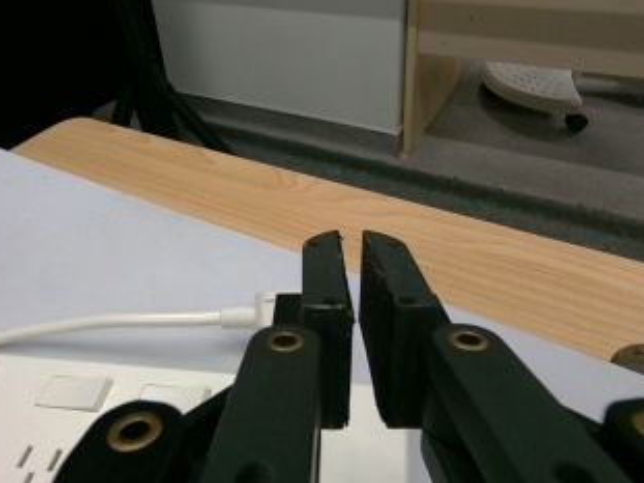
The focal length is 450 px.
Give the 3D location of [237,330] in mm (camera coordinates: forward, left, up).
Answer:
(235, 45, -47)

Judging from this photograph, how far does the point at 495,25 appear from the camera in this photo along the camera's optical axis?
1.153m

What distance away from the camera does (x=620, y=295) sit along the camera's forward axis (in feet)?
0.852

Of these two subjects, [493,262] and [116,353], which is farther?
[493,262]

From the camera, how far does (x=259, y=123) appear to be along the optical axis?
1651 mm

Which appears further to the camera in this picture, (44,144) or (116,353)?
(44,144)

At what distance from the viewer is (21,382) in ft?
0.628

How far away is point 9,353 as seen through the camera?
233 mm

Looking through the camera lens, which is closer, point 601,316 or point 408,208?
point 601,316

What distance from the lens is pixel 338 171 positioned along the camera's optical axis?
4.699 feet

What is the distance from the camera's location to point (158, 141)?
1.411ft

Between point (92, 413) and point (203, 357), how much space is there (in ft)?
0.191

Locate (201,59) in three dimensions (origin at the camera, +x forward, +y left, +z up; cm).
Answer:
(159.5, 43.1, 65.3)

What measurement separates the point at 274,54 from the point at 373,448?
1.465 meters

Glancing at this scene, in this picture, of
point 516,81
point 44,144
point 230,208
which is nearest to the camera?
point 230,208

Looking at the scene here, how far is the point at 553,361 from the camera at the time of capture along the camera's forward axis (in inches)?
8.21

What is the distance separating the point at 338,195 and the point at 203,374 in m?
0.193

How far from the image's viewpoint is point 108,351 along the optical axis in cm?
23.2

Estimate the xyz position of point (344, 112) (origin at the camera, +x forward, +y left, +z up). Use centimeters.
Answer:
(147.6, -7.4, 42.1)

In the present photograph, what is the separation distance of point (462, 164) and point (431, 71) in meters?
0.311

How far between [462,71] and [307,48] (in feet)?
2.398

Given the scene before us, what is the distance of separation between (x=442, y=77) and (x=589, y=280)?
4.634 feet

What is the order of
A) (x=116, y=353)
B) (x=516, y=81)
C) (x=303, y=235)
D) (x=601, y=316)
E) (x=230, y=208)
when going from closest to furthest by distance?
1. (x=116, y=353)
2. (x=601, y=316)
3. (x=303, y=235)
4. (x=230, y=208)
5. (x=516, y=81)
